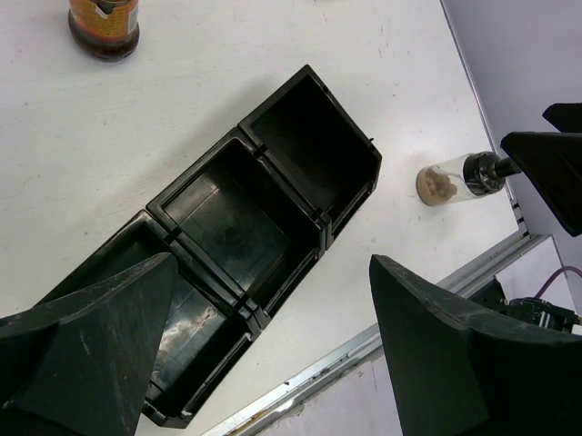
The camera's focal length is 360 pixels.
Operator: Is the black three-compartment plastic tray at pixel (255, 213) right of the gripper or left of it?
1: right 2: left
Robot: 2
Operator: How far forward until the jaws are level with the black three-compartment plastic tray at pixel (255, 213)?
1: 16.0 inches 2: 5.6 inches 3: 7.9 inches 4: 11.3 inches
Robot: 3
